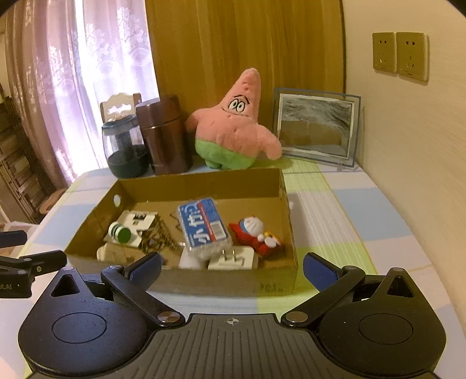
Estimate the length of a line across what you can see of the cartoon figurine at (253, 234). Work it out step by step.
Real span ≈ 6.4 cm
Endpoints: (240, 221), (271, 253)
Span in pixels = √((271 - 240)² + (253 - 221)²) = 45 px
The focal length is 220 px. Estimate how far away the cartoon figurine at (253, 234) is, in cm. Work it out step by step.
Depth = focal length · real span / span in pixels = 220 · 6.4 / 45 = 31.3 cm
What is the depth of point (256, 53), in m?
0.447
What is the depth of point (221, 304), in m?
0.252
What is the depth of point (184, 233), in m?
0.273
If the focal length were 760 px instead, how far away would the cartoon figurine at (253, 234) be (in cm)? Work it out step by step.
Depth = focal length · real span / span in pixels = 760 · 6.4 / 45 = 108.1 cm
